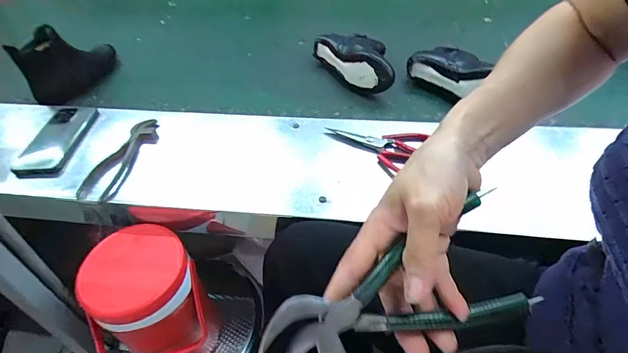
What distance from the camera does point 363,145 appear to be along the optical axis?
62.4 centimetres

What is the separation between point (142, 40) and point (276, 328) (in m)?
1.052

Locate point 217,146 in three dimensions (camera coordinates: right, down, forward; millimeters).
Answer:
(-174, -54, 681)

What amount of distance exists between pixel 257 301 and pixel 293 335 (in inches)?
20.74

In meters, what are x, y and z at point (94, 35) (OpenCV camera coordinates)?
(-0.599, -0.384, 1.027)

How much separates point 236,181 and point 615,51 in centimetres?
54.5

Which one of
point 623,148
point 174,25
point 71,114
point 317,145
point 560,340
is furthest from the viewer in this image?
point 174,25

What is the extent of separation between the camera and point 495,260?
0.481m

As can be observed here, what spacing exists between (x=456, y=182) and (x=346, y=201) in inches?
15.89

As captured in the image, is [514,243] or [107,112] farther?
[107,112]

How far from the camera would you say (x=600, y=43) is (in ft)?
1.049

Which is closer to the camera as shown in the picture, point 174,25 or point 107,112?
point 107,112

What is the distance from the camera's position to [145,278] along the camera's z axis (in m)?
0.504

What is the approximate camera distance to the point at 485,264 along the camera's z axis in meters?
0.482

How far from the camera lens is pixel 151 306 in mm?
486

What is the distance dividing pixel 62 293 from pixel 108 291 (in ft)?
0.436

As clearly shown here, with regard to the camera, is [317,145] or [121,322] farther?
[317,145]

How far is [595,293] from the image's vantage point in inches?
13.09

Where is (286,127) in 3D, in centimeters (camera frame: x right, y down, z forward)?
(-4.9, -8.8, 67.4)

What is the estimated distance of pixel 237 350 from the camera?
2.254 ft

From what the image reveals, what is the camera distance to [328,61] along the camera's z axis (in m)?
0.840

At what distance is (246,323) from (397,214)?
0.558 metres

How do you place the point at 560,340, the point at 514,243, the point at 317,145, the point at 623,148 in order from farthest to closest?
the point at 317,145, the point at 514,243, the point at 560,340, the point at 623,148
